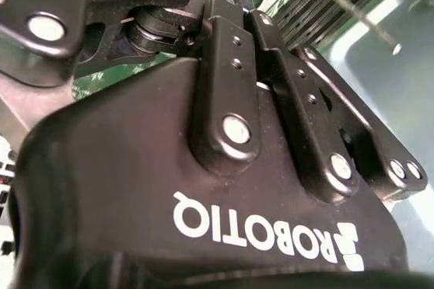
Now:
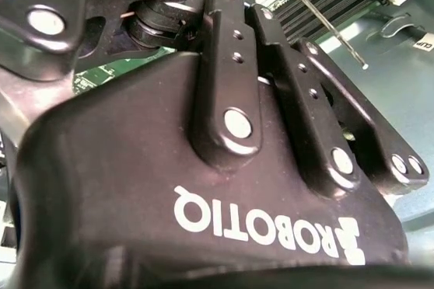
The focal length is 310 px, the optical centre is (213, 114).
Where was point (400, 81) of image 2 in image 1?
out of view
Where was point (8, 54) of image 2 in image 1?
moved
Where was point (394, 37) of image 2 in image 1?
out of view
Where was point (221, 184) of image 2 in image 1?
moved
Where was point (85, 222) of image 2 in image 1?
on the gripper
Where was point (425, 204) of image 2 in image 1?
out of view
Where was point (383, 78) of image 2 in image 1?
out of view
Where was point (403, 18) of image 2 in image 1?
out of view
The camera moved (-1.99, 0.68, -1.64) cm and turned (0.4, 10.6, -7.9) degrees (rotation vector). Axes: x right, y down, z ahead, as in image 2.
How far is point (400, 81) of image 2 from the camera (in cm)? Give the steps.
Match in image 1: out of view, so can't triangulate
Depth by eye ≈ 17.6 cm
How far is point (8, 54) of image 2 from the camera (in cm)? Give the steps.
Match in image 1: it moved, so can't triangulate
Depth by eye ≈ 7.0 cm
